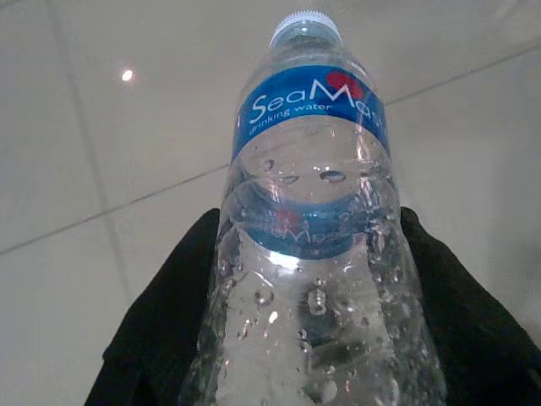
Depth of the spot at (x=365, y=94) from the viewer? 0.110 m
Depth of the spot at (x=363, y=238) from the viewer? 0.083 m
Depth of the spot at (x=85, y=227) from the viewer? 0.751 m
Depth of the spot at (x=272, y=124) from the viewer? 0.101 m
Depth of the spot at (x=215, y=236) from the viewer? 0.088 m
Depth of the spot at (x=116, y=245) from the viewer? 0.733 m
